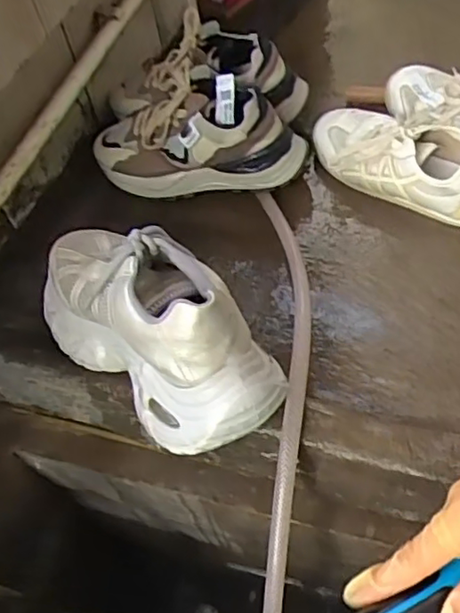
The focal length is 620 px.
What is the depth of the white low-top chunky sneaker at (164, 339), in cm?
50.8
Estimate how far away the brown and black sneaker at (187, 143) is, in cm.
69.5
